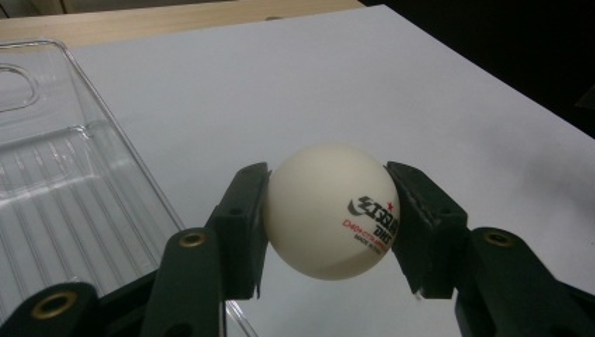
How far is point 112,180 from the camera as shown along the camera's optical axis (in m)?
0.220

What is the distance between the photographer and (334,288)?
0.697 feet

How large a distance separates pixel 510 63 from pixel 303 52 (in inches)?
26.03

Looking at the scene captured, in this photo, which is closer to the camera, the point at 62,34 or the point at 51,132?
the point at 51,132

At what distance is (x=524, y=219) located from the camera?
1.009ft

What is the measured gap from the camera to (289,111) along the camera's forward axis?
31.9 cm

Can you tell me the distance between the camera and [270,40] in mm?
401

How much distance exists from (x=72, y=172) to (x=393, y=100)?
0.341 metres

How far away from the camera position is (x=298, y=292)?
0.204m

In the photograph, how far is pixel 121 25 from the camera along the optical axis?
0.371m

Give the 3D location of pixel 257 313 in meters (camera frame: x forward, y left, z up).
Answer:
(0.189, 0.025, -0.090)

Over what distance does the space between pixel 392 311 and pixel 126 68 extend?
31.8cm

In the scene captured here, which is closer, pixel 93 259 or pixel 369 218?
pixel 369 218

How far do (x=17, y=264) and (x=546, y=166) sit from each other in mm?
519

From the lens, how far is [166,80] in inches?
11.79

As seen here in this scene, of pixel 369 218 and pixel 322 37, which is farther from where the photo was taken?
pixel 322 37

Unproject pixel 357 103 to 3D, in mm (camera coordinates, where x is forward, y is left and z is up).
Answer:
(361, -70, 78)
